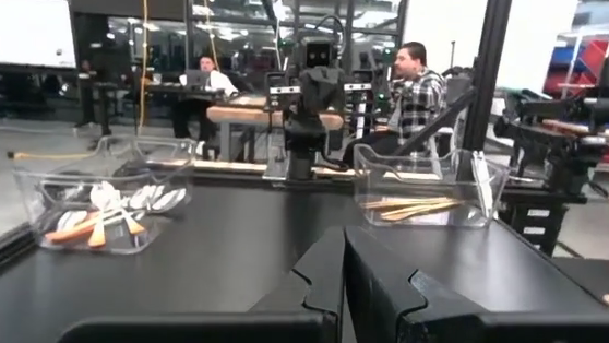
distance from the spoons seen at (105, 203) to the sticks seen at (410, 208) is roughly 0.48 metres
In camera coordinates, the spoons seen at (105, 203) has a depth of 0.48 metres.
Of pixel (105, 101) and the sticks seen at (410, 208), the shallower in depth is the sticks seen at (410, 208).
Pixel (568, 84) appears at a camera distance of 4.04 metres.
The estimated distance from pixel (608, 238) to pixel (568, 84) is 2.11 metres.
The distance from the camera to pixel (492, 205) is 0.61 metres.
Pixel (242, 20) lies at roughly 4.33 metres from the camera.
